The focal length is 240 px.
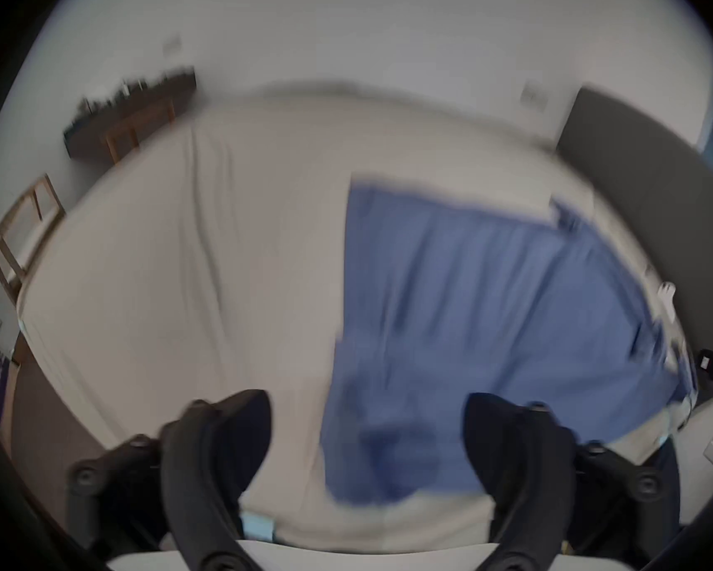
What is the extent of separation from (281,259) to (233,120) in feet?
2.525

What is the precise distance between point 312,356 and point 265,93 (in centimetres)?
146.6

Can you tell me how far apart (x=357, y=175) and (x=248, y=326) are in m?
0.313

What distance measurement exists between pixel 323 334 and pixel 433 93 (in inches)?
52.91

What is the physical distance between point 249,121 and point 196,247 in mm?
628

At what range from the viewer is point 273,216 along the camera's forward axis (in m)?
0.315

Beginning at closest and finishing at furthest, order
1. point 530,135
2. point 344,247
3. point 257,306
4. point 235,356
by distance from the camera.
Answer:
point 235,356, point 257,306, point 344,247, point 530,135

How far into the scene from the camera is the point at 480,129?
2.527 feet

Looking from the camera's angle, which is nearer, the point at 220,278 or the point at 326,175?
the point at 220,278

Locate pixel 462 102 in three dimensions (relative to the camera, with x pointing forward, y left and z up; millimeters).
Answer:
(936, -551, 986)

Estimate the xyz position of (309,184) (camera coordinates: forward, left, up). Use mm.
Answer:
(368, 79, 168)

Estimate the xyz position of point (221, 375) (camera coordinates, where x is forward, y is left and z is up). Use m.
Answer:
(0.189, 0.127, -0.083)

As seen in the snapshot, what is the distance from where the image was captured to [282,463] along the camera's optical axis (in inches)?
6.00

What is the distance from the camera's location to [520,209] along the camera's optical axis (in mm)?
394

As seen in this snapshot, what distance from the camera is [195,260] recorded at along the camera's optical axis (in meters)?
0.259

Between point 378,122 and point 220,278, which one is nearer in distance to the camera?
point 220,278

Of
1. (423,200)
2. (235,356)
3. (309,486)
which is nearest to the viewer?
(309,486)

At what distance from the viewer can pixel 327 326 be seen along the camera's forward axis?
8.97 inches

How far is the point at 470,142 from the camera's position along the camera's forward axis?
0.606 metres

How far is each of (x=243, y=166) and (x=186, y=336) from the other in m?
0.359

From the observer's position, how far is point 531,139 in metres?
0.924

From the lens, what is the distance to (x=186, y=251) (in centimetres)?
26.7

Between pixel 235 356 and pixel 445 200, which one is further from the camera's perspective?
pixel 445 200
